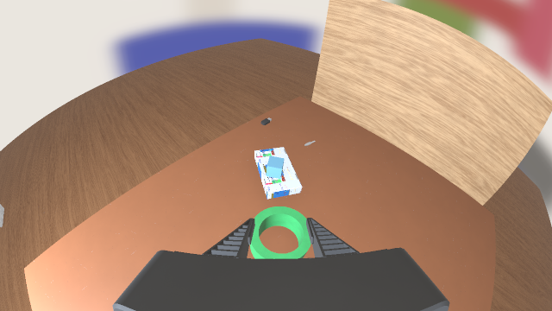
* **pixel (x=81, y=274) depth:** 22.7 centimeters
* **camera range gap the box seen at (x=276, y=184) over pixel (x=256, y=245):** 12.8 centimeters
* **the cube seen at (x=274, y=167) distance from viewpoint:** 42.5 centimeters
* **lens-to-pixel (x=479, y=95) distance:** 41.2 centimeters
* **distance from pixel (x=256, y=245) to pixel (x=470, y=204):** 68.5 centimeters
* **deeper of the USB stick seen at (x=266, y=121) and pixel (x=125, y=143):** pixel (x=125, y=143)
